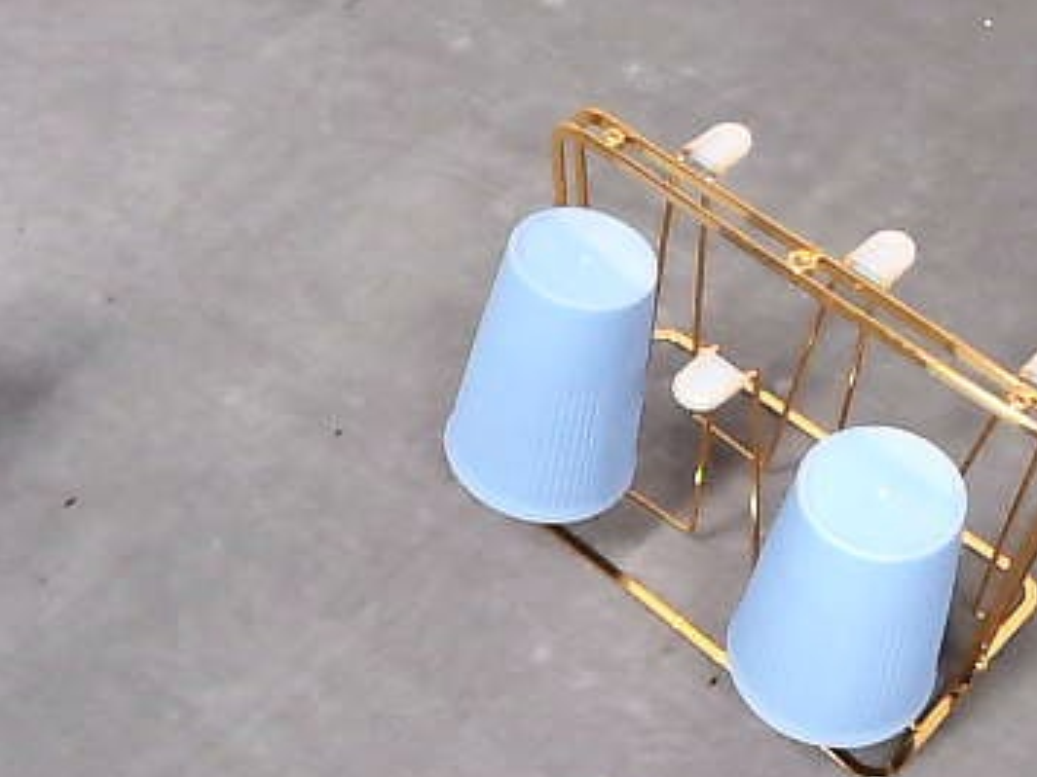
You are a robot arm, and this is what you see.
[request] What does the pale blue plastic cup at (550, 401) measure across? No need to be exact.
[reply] Approximately 66 millimetres.
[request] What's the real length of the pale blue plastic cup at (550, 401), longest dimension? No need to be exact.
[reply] Best guess, 119 millimetres.
